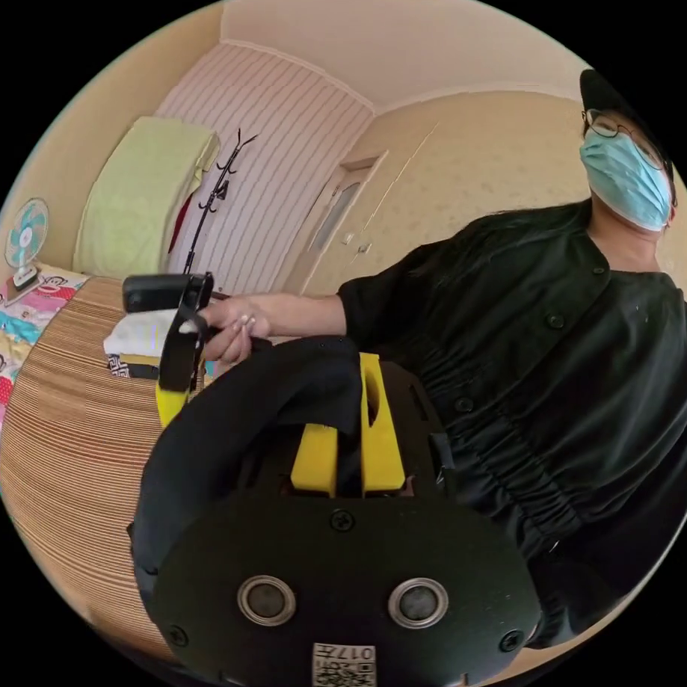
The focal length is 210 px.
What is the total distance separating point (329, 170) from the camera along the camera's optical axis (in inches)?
78.30

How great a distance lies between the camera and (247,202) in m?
1.810

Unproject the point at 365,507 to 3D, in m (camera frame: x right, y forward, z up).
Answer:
(0.006, 0.046, -0.044)

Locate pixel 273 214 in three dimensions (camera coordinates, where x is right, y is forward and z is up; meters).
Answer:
(-0.790, 2.040, 1.436)

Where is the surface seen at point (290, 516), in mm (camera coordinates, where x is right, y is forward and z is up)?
(-15, 44, -46)

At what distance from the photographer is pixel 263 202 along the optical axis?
1894 mm

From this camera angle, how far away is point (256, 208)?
6.218 ft

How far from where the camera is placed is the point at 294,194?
2.014 m

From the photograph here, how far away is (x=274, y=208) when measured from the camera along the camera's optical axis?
2001mm

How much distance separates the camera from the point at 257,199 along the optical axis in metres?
1.843

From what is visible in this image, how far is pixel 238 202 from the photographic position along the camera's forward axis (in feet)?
5.742

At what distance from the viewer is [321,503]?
0.048m
